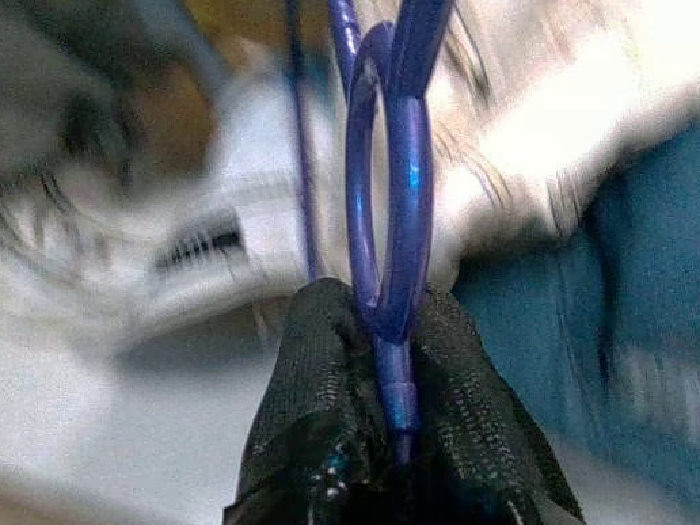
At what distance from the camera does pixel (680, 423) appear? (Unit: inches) 7.8 in
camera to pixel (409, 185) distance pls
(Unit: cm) 6.4 cm
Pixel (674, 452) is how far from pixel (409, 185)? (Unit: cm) 18.4 cm
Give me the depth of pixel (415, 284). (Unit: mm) 68 mm
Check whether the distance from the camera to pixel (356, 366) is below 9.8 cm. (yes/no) Yes
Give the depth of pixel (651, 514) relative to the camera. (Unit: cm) 18.6 cm
